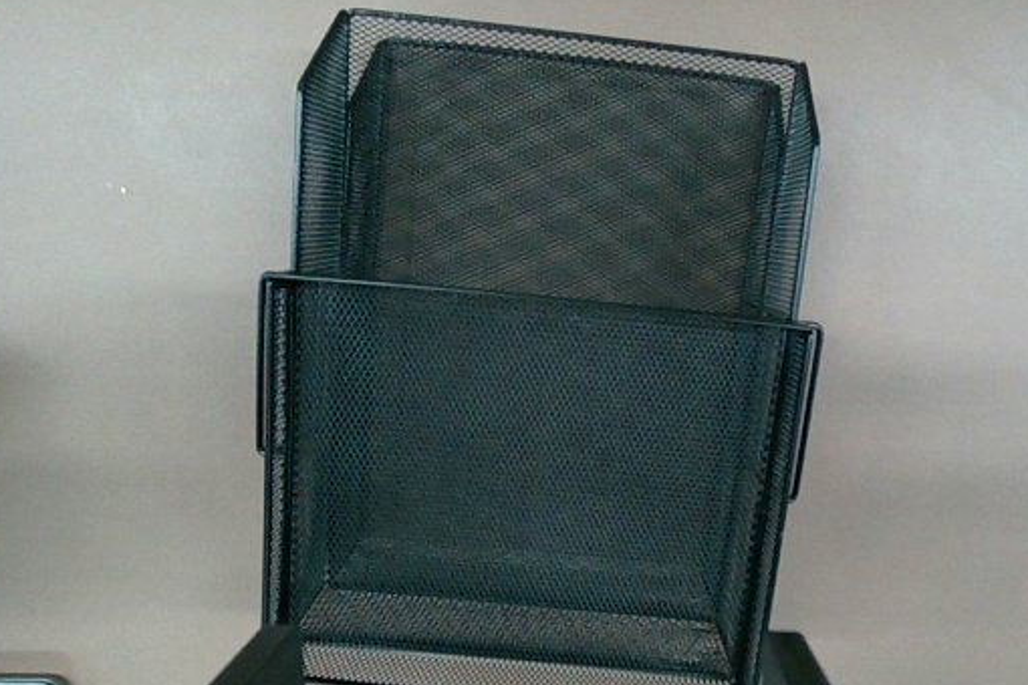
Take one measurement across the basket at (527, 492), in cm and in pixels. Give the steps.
Actual span ~ 25.3 cm
Opposite edges: (266, 474), (782, 521)
Apparent span = sqrt((782 - 266)**2 + (521 - 474)**2) = 518 px
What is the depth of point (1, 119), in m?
0.478
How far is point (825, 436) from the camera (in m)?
0.519
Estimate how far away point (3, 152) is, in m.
0.481
